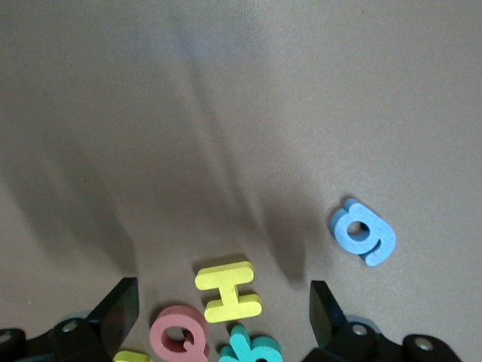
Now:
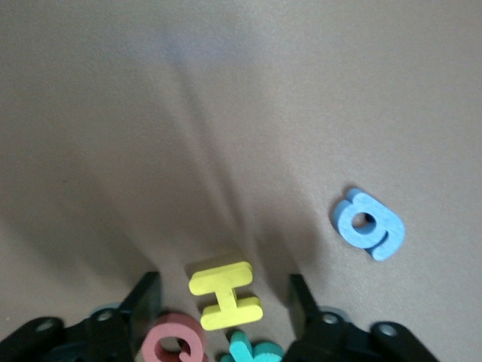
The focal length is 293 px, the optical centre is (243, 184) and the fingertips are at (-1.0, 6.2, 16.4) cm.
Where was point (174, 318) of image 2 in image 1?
[179, 310]
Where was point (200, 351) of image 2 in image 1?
[203, 341]
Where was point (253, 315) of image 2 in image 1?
[253, 311]
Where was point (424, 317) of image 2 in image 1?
[412, 321]
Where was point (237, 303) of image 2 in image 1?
[238, 299]
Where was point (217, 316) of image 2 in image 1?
[219, 310]
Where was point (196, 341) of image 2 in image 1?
[199, 332]
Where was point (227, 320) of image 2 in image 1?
[229, 314]
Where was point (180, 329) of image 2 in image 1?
[185, 320]
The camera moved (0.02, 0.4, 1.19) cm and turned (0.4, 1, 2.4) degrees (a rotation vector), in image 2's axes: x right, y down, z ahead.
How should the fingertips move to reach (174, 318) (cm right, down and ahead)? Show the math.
Same point in image 1: (179, 310)
Lens distortion: small
Corrected for the turn = (179, 310) rotated by (-0.4, -1, -2.4) degrees = (179, 316)
Shift in x = 179 - 174 = 5 px, too small to triangulate
Estimated depth ≈ 14.9 cm
Right of the camera = (x - centre x) * depth / focal length = (174 - 243) * 14.9 / 293 = -3.5 cm
Down from the camera = (y - centre y) * depth / focal length = (318 - 184) * 14.9 / 293 = 6.8 cm
Offset = (right, down, depth) - fingertips = (-3.5, 6.8, 14.9) - (-1.0, 6.2, 16.4) = (-2.5, 0.6, -1.5) cm
Between the fingers? maybe
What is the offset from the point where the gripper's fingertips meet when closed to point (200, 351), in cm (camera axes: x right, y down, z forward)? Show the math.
Same point in image 1: (203, 341)
Lens distortion: small
Corrected for the turn = (203, 341) rotated by (-0.4, -1, -2.4) degrees = (204, 346)
Shift in y = 346 - 351 = -5 px, too small to triangulate
Estimated depth ≈ 14.9 cm
Right of the camera = (x - centre x) * depth / focal length = (200 - 243) * 14.9 / 293 = -2.2 cm
Down from the camera = (y - centre y) * depth / focal length = (351 - 184) * 14.9 / 293 = 8.5 cm
Offset = (right, down, depth) - fingertips = (-2.2, 8.5, 14.9) - (-1.0, 6.2, 16.4) = (-1.2, 2.3, -1.5) cm
Between the fingers? no
